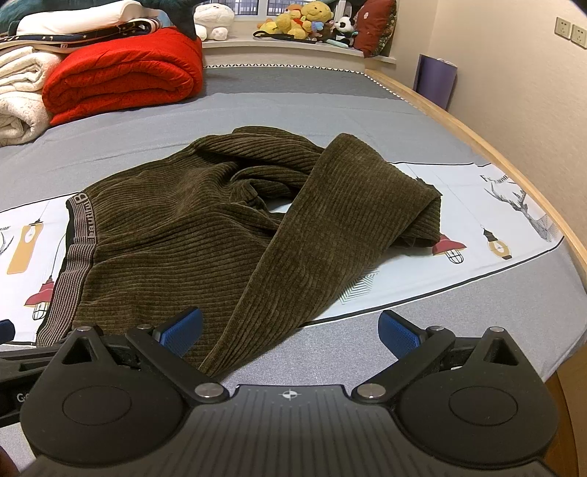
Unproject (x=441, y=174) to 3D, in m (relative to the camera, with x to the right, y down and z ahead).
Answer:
(0.370, -0.176, 0.574)

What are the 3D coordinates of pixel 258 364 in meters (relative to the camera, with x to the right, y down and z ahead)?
(-0.030, 0.117, 0.255)

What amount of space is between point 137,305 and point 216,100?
0.746 metres

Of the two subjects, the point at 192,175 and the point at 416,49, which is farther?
the point at 416,49

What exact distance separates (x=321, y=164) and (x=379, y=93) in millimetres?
953

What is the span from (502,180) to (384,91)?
2.427 feet

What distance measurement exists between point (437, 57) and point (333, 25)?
0.645m

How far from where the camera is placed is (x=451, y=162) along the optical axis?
2.059ft

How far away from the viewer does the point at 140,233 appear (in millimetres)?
326

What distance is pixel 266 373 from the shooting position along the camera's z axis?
24.9 cm

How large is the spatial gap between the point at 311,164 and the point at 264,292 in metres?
0.212

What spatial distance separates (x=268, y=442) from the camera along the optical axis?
4.2cm

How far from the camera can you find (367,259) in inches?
13.09

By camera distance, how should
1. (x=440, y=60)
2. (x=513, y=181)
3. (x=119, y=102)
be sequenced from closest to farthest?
(x=513, y=181) < (x=119, y=102) < (x=440, y=60)

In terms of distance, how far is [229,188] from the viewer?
1.356ft

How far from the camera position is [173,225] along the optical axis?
1.069ft

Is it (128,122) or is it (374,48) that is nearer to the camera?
(128,122)

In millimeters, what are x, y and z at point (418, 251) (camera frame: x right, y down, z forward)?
(199, 6, 386)

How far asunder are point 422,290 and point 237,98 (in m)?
0.802

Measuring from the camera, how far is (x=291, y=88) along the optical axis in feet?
3.024

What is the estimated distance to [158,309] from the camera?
275 millimetres

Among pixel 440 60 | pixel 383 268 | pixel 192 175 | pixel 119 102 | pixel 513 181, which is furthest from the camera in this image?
pixel 440 60
